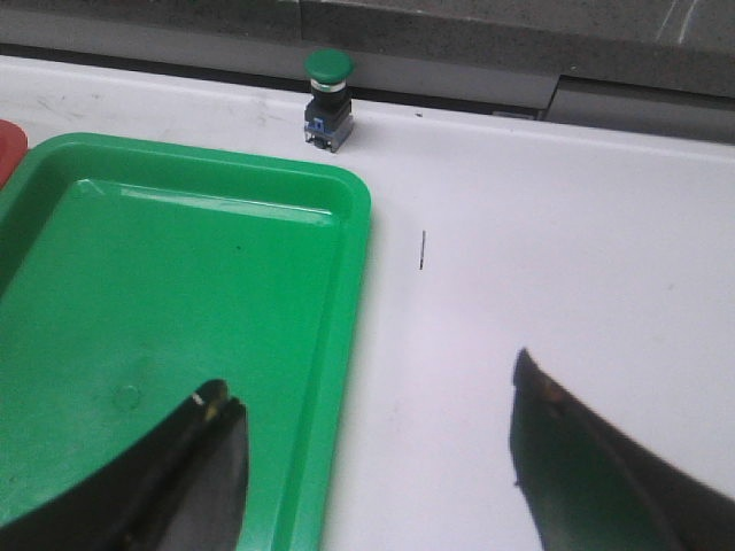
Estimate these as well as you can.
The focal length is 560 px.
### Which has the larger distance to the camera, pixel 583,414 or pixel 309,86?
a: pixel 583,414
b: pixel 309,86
b

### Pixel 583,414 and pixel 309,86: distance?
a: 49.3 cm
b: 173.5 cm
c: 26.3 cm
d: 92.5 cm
a

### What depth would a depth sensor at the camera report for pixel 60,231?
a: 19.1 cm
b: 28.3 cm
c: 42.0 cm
c

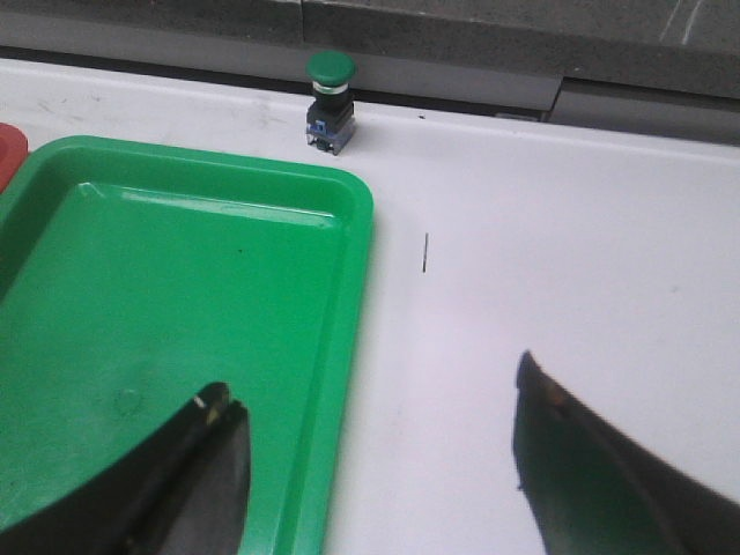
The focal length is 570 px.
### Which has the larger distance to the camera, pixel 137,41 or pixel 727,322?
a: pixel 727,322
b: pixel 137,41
b

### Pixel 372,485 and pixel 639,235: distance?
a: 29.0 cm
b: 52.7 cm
a

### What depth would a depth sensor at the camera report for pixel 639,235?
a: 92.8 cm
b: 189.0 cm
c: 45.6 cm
c

